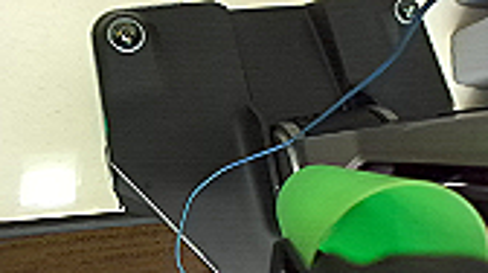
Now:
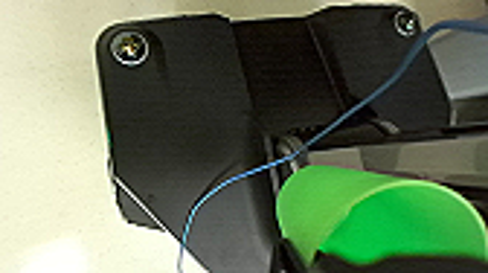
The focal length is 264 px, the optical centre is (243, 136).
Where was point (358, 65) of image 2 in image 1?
[356, 52]
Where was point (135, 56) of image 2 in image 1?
[130, 42]
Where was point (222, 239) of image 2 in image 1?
[220, 225]
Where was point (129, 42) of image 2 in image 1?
[125, 28]
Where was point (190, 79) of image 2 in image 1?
[187, 66]
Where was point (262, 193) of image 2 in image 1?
[260, 178]
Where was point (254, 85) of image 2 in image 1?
[251, 72]
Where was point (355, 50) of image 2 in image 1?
[353, 37]
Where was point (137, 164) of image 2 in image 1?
[134, 150]
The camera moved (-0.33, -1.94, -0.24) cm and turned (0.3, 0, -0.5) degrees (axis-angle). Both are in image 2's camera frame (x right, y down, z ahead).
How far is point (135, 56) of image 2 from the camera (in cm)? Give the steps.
Match in image 1: (130, 42)
Lens distortion: small
Without the rotation = (130, 42) rotated by (-0.3, 0, 0.5) degrees = (131, 43)
Parallax in y = 43 − 56 = -13 px
Pixels from centre = 43 − 136 = -93 px
Depth = (focal length × move down − pixels from centre × move ahead) ÷ parallax = (264 × (-1.94) − (-93) × (-0.24)) ÷ (-13) = (-512.16 − 22.32) ÷ (-13) = -534.48 ÷ (-13) = 41.1 cm
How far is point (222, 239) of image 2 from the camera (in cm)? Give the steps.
Match in image 1: (220, 225)
Lens distortion: small
Without the rotation = (220, 225) rotated by (-0.3, 0, 0.5) degrees = (219, 226)
Parallax in y = 226 − 239 = -13 px
Pixels from centre = 226 − 136 = 90 px
Depth = (focal length × move down − pixels from centre × move ahead) ÷ parallax = (264 × (-1.94) − 90 × (-0.24)) ÷ (-13) = (-512.16 − (-21.6)) ÷ (-13) = -490.56 ÷ (-13) = 37.7 cm
